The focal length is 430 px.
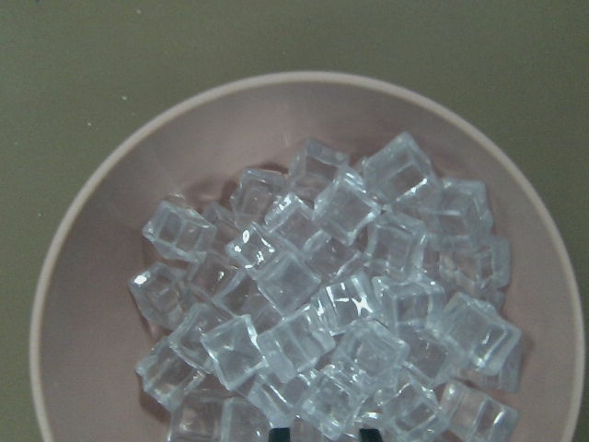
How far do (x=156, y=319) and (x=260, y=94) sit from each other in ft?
0.376

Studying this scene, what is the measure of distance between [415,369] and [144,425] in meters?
0.123

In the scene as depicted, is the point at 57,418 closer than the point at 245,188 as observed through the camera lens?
Yes

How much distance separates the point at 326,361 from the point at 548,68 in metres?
0.217

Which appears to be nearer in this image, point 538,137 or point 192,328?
point 192,328

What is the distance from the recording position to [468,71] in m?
0.253

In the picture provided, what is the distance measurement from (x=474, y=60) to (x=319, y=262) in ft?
0.529

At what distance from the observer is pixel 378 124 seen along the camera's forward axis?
0.582ft

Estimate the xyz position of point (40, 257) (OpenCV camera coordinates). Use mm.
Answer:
(-145, 19, 244)

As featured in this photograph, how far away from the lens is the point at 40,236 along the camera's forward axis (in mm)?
244

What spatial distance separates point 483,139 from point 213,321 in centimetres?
13.3

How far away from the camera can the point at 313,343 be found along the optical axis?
0.600 feet

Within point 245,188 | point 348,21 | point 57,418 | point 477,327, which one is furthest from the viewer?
point 348,21

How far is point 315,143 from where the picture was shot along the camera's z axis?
7.86 inches

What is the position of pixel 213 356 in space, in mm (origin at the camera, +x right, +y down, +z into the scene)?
(-36, 58, 187)

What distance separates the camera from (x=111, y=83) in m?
0.246

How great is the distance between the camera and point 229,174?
0.204 meters

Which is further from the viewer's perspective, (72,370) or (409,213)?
(409,213)

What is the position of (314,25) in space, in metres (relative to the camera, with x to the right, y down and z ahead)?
(0.011, -0.116, 0.251)

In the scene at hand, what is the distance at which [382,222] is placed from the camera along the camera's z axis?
0.626 ft

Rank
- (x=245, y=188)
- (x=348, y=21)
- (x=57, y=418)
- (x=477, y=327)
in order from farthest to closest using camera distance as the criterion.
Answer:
1. (x=348, y=21)
2. (x=245, y=188)
3. (x=477, y=327)
4. (x=57, y=418)

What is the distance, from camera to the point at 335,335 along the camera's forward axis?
185mm

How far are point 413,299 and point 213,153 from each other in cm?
11.0
